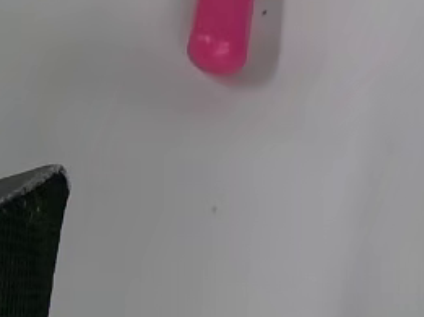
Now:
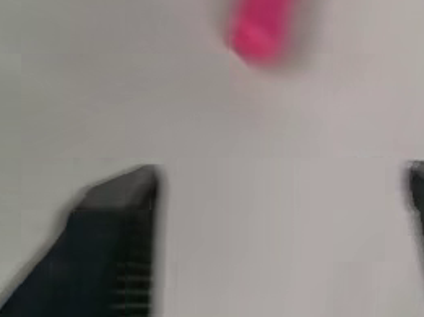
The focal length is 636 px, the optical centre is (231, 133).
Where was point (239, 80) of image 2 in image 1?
[201, 96]
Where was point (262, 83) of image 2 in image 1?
[225, 96]
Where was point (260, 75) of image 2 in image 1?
[223, 88]
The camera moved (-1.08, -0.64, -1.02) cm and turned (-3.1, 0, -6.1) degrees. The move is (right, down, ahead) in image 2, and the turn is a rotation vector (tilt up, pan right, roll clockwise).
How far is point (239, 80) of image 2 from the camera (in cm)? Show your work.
Match in image 1: (201, 96)
Lens distortion: small
Corrected for the turn = (201, 96) rotated by (3.1, 0, 6.1) degrees = (207, 58)
Shift in x = 207 - 239 = -32 px
Pixels from centre = 207 - 231 = -24 px
Depth = (focal length · move right - pixels from centre · move ahead) / shift = (636 · (-1.08) - (-24) · (-1.02)) / (-32) = (-686.88 - 24.48) / (-32) = -711.36 / (-32) = 22.2 cm
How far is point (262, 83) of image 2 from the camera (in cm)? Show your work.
Match in image 1: (225, 96)
Lens distortion: small
Corrected for the turn = (225, 96) rotated by (3.1, 0, 6.1) degrees = (231, 61)
Shift in x = 231 - 262 = -31 px
Pixels from centre = 231 - 231 = 0 px
Depth = (focal length · move right - pixels from centre · move ahead) / shift = (636 · (-1.08) - 0 · (-1.02)) / (-31) = (-686.88 - 0) / (-31) = -686.88 / (-31) = 22.2 cm
